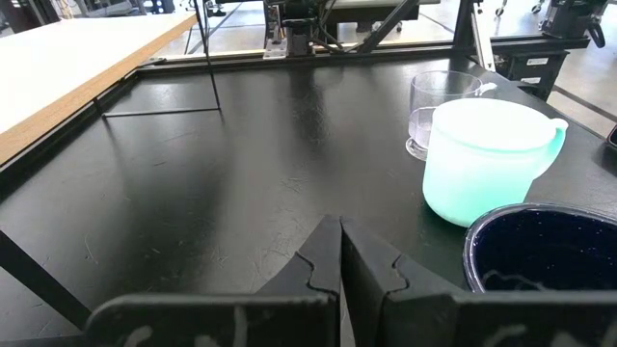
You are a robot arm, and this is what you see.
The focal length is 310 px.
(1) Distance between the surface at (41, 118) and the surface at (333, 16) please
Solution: Approximately 1090 millimeters.
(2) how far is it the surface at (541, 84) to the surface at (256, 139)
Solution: I'd say 749 millimeters.
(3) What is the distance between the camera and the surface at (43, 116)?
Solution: Roughly 178 millimeters.
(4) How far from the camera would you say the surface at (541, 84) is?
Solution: 767 millimeters or so.
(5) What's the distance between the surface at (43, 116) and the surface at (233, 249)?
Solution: ~162 millimeters
